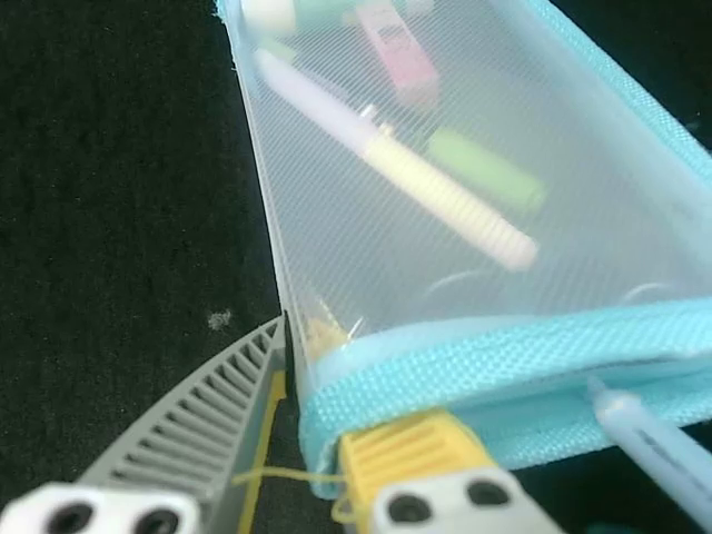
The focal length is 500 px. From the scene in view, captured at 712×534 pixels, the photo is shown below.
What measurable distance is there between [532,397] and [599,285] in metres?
0.07

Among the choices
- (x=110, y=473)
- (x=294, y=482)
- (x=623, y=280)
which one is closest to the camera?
(x=110, y=473)

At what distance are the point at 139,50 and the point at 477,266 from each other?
18.2 cm

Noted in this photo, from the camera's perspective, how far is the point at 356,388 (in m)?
0.09

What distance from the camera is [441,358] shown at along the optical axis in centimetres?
9.0

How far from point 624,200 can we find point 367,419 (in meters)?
0.14

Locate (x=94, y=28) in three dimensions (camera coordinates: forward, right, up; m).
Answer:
(0.235, -0.116, 0.107)

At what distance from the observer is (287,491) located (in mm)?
230

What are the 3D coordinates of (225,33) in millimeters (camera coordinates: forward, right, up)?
(233, -54, 104)

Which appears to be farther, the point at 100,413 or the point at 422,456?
the point at 100,413

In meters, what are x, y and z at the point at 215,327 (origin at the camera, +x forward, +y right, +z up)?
(0.231, -0.059, -0.030)

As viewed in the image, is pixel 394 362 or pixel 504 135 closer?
pixel 394 362

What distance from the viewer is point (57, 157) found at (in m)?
0.23

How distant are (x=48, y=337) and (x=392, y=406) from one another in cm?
20.3

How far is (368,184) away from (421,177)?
0.064 feet

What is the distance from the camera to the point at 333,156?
0.19 meters

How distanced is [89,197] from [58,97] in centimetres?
4.9

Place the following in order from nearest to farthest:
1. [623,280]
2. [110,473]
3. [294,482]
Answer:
[110,473]
[623,280]
[294,482]

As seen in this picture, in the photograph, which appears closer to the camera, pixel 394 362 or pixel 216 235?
pixel 394 362

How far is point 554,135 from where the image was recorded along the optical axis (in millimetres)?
188

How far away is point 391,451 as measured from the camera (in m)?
0.08

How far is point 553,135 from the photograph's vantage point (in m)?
0.19

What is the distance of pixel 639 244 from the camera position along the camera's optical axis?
0.564ft
